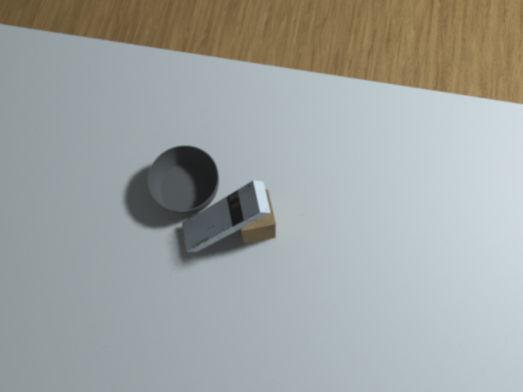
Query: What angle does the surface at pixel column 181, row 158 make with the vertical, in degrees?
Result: 18
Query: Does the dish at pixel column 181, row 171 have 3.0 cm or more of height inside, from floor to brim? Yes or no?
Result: yes
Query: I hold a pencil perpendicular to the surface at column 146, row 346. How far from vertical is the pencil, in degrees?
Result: 0
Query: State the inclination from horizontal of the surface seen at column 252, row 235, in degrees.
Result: 90
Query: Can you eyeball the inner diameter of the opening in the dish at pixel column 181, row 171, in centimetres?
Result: 11.6
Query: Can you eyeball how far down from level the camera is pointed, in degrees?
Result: 71
